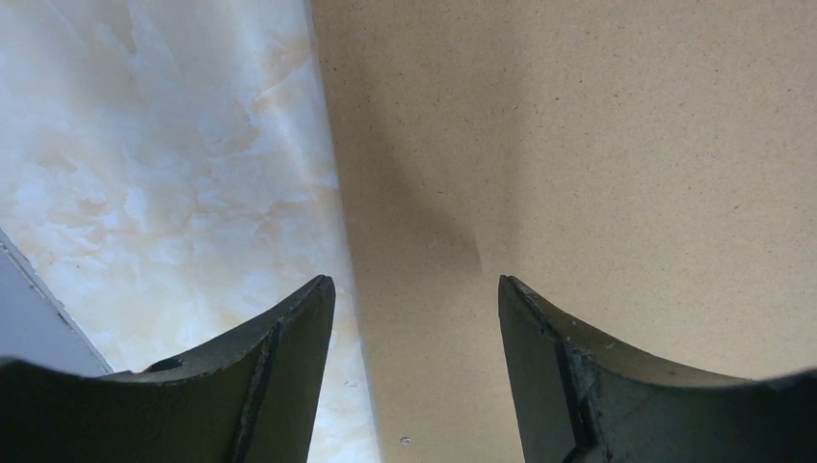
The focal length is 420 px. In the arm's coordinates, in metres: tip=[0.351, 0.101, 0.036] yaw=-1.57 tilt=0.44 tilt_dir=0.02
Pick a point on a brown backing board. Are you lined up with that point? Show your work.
Brown backing board: pixel (574, 137)
Where the gripper would land: (415, 261)
Gap right in the image: about 0.055 m
Gap up in the image: about 0.050 m
Image right, in the arm's axes = (cos(yaw), sin(yaw)) = (cos(-1.57), sin(-1.57)) = (0.001, -1.000)
Image up, in the arm's axes = (-sin(yaw), cos(yaw)) = (1.000, 0.001)
Move = gap right * image right + gap up * image up = 0.055 * (0.001, -1.000) + 0.050 * (1.000, 0.001) = (0.050, -0.055) m
Goal = tip + move = (0.351, 0.101) + (0.050, -0.055) = (0.401, 0.046) m
Length of the move = sqrt(0.050^2 + (-0.055)^2) = 0.074 m
Lined up (within 0.02 m)? 0.074 >= 0.02, so no
